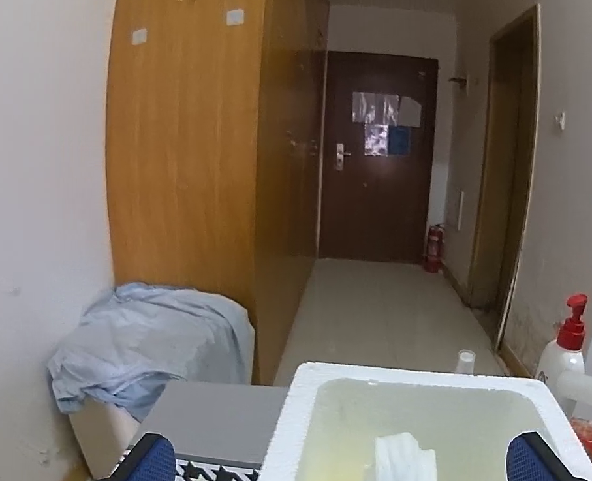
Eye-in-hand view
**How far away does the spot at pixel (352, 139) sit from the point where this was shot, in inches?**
Depth: 145.1 in.

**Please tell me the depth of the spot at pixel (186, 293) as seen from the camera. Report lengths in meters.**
Roughly 1.401 m.

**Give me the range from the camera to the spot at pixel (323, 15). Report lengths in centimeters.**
It's roughly 299.2 cm from the lens.

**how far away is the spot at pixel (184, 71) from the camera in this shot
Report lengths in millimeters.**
About 1281 mm from the camera.

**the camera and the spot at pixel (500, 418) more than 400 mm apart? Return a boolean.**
False

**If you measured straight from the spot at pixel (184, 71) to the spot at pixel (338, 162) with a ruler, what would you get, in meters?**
Close to 2.593 m.

